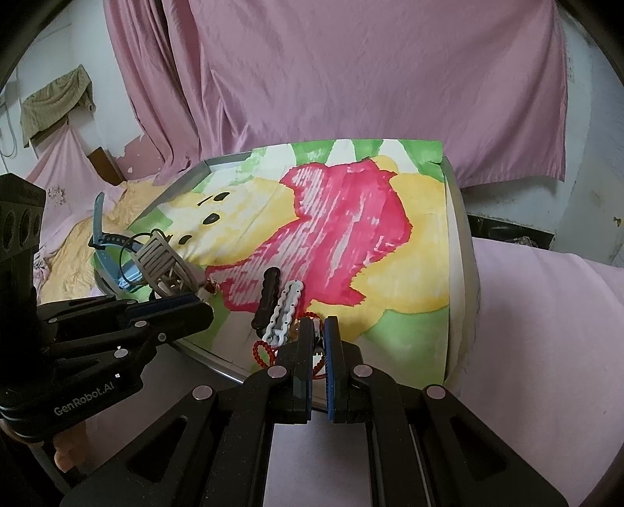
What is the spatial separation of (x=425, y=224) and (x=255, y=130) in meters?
0.806

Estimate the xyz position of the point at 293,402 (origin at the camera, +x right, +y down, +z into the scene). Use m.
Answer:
(-0.007, 0.045, 0.068)

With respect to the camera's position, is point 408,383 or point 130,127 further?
point 130,127

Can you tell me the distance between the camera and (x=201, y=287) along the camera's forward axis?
0.183m

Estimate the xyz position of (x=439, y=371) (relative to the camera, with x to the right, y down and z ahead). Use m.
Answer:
(0.063, 0.055, 0.101)

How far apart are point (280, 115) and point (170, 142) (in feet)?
3.542

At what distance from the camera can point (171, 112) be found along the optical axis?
3.351 ft

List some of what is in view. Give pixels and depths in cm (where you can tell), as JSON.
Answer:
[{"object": "yellow blanket", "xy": [70, 249]}, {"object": "red bead bracelet", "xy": [259, 351]}, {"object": "white clip", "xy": [287, 308], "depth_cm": 14.9}]

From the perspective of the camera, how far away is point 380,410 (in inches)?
2.32

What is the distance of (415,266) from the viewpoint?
0.526 ft

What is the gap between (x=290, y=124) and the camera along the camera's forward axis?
0.769 metres

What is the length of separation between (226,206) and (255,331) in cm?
17.8

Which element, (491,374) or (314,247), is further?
(314,247)

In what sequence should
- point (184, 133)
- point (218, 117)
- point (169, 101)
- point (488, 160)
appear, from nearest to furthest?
point (488, 160) < point (218, 117) < point (169, 101) < point (184, 133)

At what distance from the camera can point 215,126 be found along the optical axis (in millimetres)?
774

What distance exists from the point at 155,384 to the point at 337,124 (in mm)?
873

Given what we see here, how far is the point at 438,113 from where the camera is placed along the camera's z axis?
61.6cm

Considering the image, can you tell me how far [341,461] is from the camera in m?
0.091
